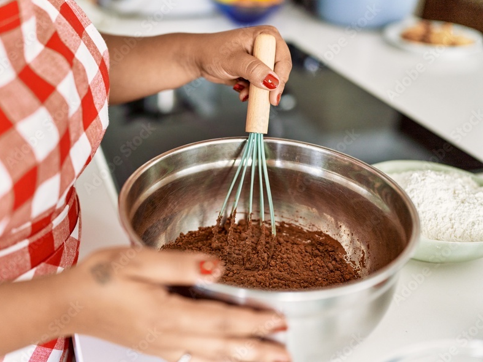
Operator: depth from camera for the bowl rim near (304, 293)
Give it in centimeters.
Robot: 65.6
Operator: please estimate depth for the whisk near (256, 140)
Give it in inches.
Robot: 32.9
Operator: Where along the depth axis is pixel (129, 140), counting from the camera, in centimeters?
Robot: 116.0
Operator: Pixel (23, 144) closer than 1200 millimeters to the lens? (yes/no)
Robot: Yes
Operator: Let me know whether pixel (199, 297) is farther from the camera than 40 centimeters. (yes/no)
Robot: Yes
